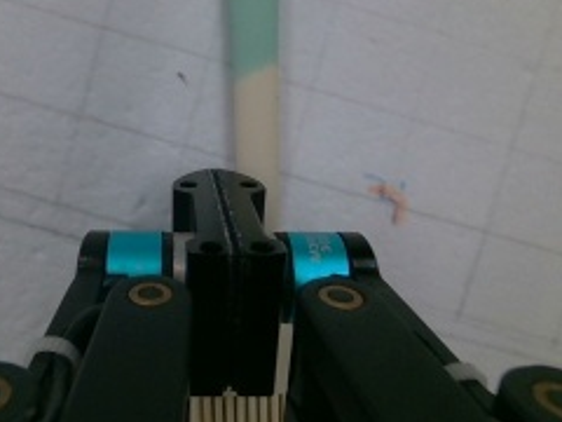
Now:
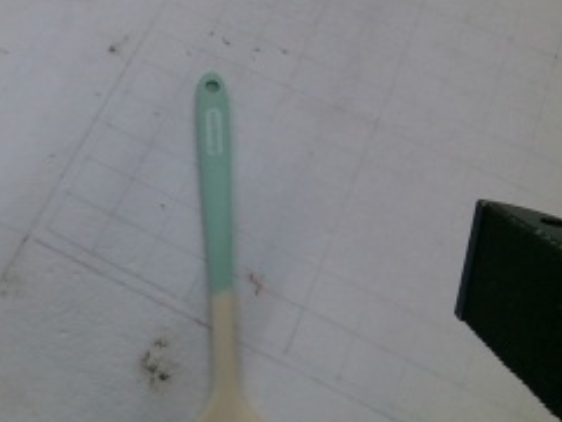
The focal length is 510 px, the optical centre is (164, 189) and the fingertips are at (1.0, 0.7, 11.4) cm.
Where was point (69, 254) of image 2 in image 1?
[12, 215]
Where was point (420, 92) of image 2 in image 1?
out of view
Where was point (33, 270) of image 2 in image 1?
out of view
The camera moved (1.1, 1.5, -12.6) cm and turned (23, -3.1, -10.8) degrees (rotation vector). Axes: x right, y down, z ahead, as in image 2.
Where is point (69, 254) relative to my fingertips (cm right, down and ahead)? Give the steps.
Same point in image 1: (12, 215)
Lens distortion: small
Without the rotation = (12, 215) rotated by (-23, 3.1, 10.8) degrees = (6, 403)
Disparity in y = 403 - 254 = 149 px
Pixels from centre = 403 - 189 = 214 px
Depth = (focal length × move down - pixels from centre × move ahead) / disparity = (510 × 1.5 - 214 × (-12.6)) / 149 = (765 - (-2696.4)) / 149 = 3461.4 / 149 = 23.2 cm
Right of the camera = (x - centre x) × depth / focal length = (69 - 164) × 23.2 / 510 = -4.3 cm
Down from the camera = (y - centre y) × depth / focal length = (254 - 189) × 23.2 / 510 = 3.0 cm
From the fingertips = (right, down, depth) - fingertips = (-4.3, 3.0, 23.2) - (1.0, 0.7, 11.4) = (-5.3, 2.3, 11.8) cm
If I closed now, would that point be between the fingertips? no
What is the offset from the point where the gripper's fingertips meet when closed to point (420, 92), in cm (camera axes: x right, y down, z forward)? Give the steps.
Same point in image 1: out of view, so can't triangulate
Depth by eye ≈ 25.6 cm
Right of the camera ≈ 13.0 cm
Down from the camera ≈ -4.9 cm
From the fingertips = (right, down, depth) - fingertips = (13.0, -4.9, 25.6) - (1.0, 0.7, 11.4) = (12.0, -5.6, 14.2) cm
If I closed now, would that point be between the fingertips? no
